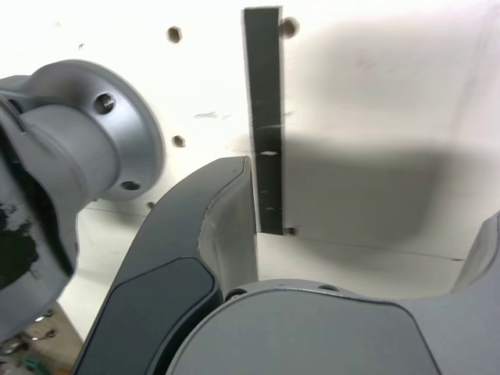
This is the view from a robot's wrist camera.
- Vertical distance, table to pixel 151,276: 131 millimeters.
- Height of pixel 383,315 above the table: 134 millimeters.
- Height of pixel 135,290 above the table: 135 millimeters.
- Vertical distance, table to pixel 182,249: 121 millimeters.
